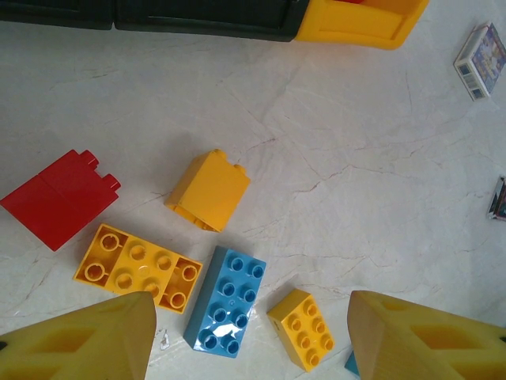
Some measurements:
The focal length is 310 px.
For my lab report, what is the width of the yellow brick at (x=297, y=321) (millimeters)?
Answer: around 34 millimeters
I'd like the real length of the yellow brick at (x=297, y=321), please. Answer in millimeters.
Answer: around 51 millimeters
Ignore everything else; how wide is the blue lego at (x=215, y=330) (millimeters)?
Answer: around 35 millimeters
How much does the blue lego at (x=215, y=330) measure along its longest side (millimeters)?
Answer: around 61 millimeters
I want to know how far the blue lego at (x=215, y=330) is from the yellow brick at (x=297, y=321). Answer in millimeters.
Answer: around 62 millimeters
